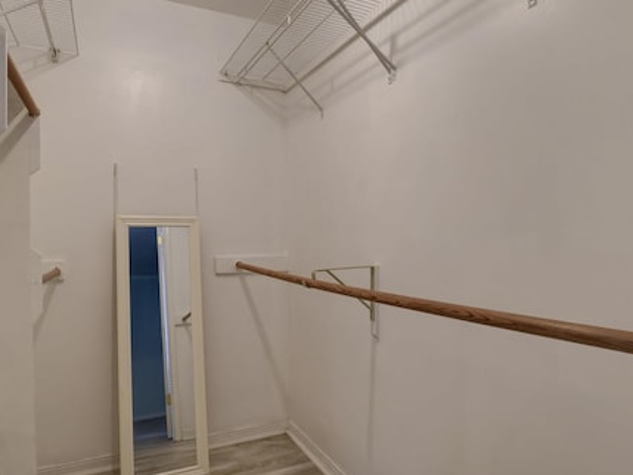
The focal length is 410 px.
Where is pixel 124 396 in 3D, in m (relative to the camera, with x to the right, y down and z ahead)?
(-1.00, 0.83, 2.14)

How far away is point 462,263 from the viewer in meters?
1.40

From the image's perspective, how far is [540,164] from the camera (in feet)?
3.80

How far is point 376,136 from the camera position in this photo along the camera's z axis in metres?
1.83

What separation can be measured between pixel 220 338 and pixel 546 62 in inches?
85.0

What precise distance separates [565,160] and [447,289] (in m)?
0.57

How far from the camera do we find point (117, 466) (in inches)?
88.1

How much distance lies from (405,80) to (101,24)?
5.66 feet

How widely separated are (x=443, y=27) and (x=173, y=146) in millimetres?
1616

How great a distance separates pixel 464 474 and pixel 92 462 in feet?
6.39

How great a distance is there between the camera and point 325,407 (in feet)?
7.41

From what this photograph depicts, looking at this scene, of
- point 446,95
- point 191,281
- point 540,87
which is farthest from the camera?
point 191,281

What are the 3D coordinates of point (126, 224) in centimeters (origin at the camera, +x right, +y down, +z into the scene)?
(-104, -7, 224)

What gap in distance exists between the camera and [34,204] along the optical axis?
83.4 inches

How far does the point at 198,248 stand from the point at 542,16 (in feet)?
6.35

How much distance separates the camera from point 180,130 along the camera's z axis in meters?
2.43

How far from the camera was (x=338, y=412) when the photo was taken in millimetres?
2130

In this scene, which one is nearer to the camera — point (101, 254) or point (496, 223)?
point (496, 223)

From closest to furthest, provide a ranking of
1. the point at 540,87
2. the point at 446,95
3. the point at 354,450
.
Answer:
the point at 540,87, the point at 446,95, the point at 354,450

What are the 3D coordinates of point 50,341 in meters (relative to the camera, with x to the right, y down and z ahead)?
(-1.40, 0.55, 2.16)

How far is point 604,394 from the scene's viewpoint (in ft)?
3.33

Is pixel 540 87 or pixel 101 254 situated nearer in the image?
pixel 540 87

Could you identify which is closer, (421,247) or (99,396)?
(421,247)
